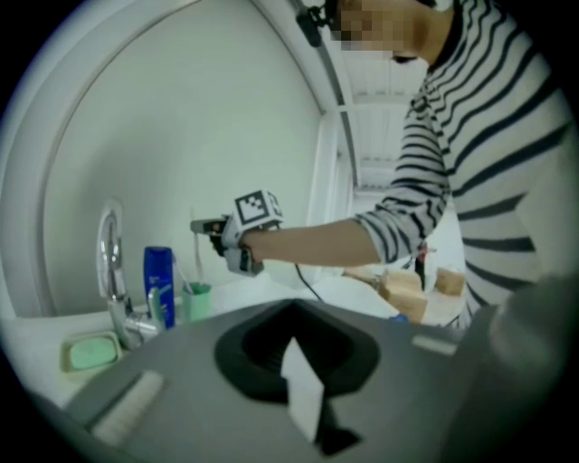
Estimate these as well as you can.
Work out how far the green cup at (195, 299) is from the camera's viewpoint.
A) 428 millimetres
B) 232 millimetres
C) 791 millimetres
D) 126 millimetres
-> B
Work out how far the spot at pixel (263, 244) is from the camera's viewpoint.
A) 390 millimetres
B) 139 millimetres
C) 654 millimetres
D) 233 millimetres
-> D
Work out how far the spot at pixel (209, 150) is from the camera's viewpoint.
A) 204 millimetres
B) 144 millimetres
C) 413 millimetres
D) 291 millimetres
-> C
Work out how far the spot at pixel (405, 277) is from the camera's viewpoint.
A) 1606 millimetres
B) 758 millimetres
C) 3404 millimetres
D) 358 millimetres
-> A
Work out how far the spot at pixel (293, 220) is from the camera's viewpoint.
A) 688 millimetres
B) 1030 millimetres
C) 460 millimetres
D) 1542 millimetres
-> B
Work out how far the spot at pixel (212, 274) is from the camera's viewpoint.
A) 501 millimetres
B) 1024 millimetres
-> A
